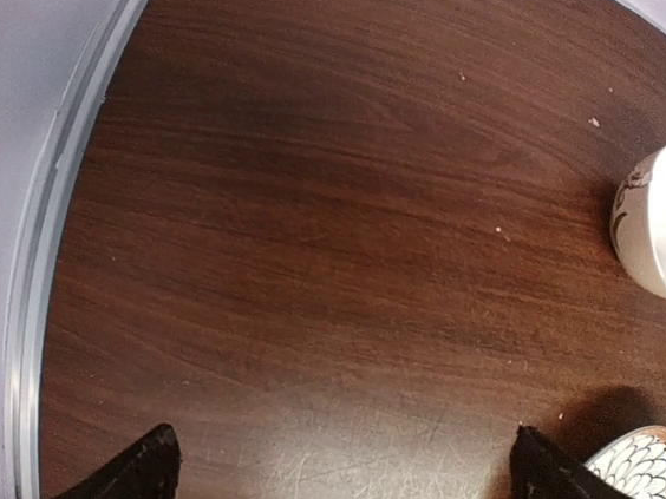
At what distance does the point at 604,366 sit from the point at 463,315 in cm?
14.3

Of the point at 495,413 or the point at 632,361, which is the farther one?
the point at 632,361

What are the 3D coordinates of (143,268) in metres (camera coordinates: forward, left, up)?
(0.217, 0.112, -0.011)

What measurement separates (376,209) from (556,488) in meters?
0.189

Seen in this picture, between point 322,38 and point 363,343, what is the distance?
0.199 metres

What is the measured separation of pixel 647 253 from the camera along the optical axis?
0.663ft

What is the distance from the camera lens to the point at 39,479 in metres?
0.196

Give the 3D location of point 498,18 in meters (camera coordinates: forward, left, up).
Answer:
(0.263, -0.132, 0.186)

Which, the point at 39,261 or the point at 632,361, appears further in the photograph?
the point at 632,361

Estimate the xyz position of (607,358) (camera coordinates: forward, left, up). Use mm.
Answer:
(258, -219, -87)

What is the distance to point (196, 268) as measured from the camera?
0.727 feet

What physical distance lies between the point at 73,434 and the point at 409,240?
0.830 ft

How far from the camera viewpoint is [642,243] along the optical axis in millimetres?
205

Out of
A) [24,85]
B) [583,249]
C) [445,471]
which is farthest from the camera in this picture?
[583,249]

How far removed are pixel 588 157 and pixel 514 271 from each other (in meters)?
0.121

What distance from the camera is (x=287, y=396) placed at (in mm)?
224

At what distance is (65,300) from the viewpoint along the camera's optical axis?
8.21 inches

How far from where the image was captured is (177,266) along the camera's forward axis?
8.66 inches

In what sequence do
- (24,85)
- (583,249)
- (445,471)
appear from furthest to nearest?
(583,249)
(445,471)
(24,85)

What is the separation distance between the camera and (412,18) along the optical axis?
25.1 centimetres

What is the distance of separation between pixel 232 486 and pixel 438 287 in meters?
0.183

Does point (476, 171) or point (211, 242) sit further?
point (476, 171)

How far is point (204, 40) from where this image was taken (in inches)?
9.06
